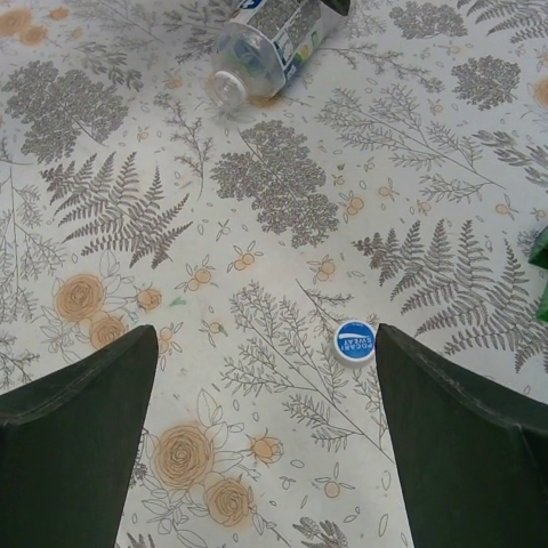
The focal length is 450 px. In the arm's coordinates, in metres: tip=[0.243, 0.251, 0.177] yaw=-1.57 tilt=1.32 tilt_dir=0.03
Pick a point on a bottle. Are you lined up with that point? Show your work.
Bottle: at (271, 37)
Spot straight below the gripper: (297, 414)
Gap right in the picture: about -0.011 m
Gap up in the picture: about 0.280 m
Picture right, in the arm's axes = (cos(yaw), sin(yaw)) = (cos(-1.57), sin(-1.57)) = (0.001, -1.000)
Picture up, in the arm's axes = (-sin(yaw), cos(yaw)) = (1.000, 0.001)
Move = gap right * picture right + gap up * picture up = -0.011 * (0.001, -1.000) + 0.280 * (1.000, 0.001) = (0.280, 0.011) m
Target = tip + move = (0.243, 0.251) + (0.280, 0.011) = (0.523, 0.262) m
Distance to move = sqrt(0.280^2 + 0.011^2) = 0.280 m
Lined up (within 0.02 m)? 0.280 >= 0.02, so no
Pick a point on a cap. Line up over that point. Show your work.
Cap: at (354, 339)
Spot straight below the gripper: (297, 414)
Gap right in the picture: about 0.039 m
Gap up in the picture: about 0.045 m
Picture right, in the arm's axes = (cos(yaw), sin(yaw)) = (cos(-1.57), sin(-1.57)) = (0.001, -1.000)
Picture up, in the arm's axes = (-sin(yaw), cos(yaw)) = (1.000, 0.001)
Move = gap right * picture right + gap up * picture up = 0.039 * (0.001, -1.000) + 0.045 * (1.000, 0.001) = (0.045, -0.039) m
Target = tip + move = (0.243, 0.251) + (0.045, -0.039) = (0.288, 0.212) m
Distance to move = sqrt(0.045^2 + (-0.039)^2) = 0.060 m
Lined up to begin with (within 0.02 m)? 0.060 >= 0.02, so no
